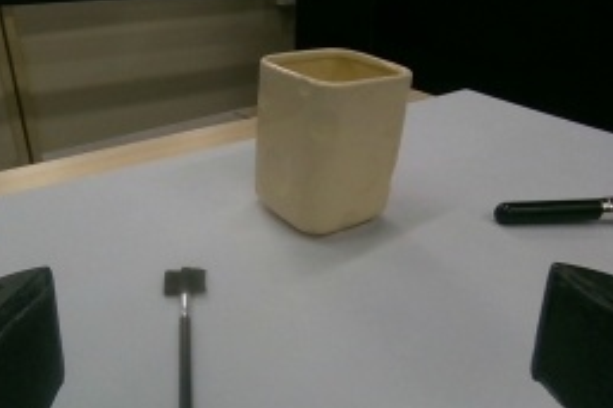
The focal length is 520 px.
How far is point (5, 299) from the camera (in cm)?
7.8
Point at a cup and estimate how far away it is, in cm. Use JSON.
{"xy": [332, 106], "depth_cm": 30.7}
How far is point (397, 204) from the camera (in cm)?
41.4
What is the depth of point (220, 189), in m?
0.424
